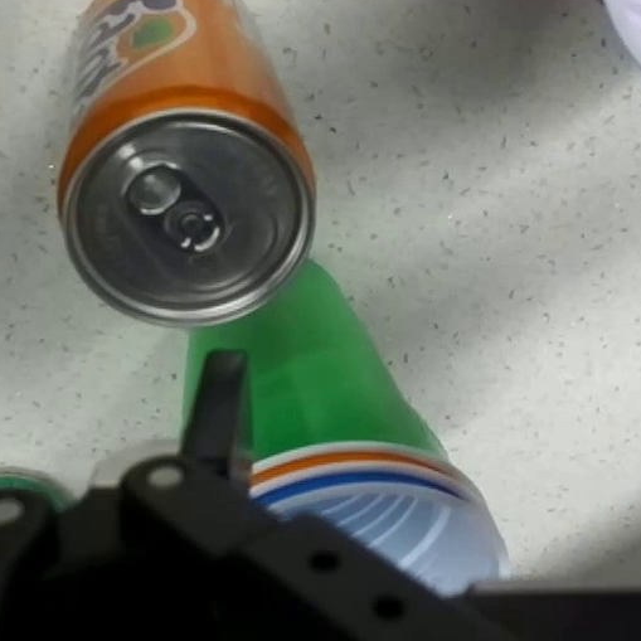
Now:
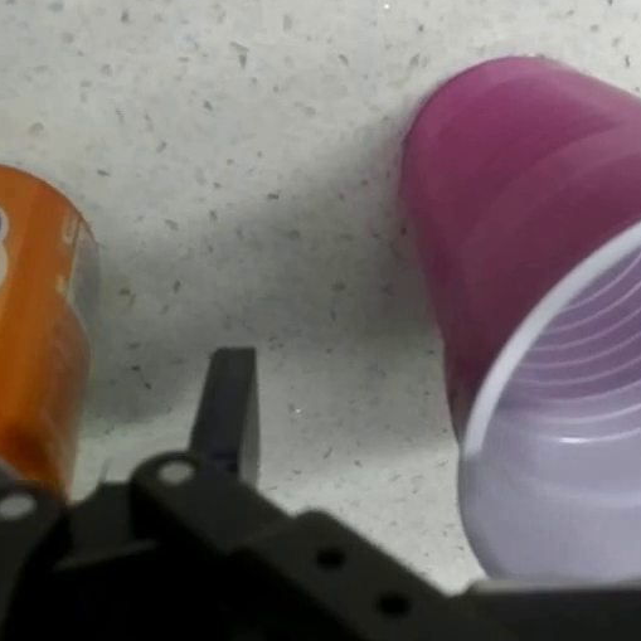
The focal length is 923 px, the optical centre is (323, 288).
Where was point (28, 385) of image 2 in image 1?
[247, 81]
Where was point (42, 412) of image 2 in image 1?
[265, 98]
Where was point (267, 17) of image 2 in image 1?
out of view
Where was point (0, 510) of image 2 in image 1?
on the gripper
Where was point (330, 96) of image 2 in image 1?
out of view
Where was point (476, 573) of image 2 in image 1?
out of view
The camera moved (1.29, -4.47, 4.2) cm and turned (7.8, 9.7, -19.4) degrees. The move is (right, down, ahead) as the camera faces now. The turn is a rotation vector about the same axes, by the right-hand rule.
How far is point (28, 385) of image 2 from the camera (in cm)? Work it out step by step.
In image 1: (247, 81)
Lens distortion: small
Without the rotation = (247, 81) rotated by (-7.8, -9.7, 19.4) degrees = (145, 165)
Disparity in y = 165 - 385 = -220 px
Pixels from centre = 165 - 288 = -123 px
Depth = (focal length × move down - pixels from centre × move ahead) / disparity = (923 × (-4.47) - (-123) × 4.2) / (-220) = (-4125.81 - (-516.6)) / (-220) = -3609.21 / (-220) = 16.4 cm
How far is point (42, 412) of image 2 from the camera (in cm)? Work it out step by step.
In image 1: (265, 98)
Lens distortion: small
Without the rotation = (265, 98) rotated by (-7.8, -9.7, 19.4) degrees = (157, 187)
Disparity in y = 187 - 412 = -225 px
Pixels from centre = 187 - 288 = -101 px
Depth = (focal length × move down - pixels from centre × move ahead) / disparity = (923 × (-4.47) - (-101) × 4.2) / (-225) = (-4125.81 - (-424.2)) / (-225) = -3701.61 / (-225) = 16.5 cm
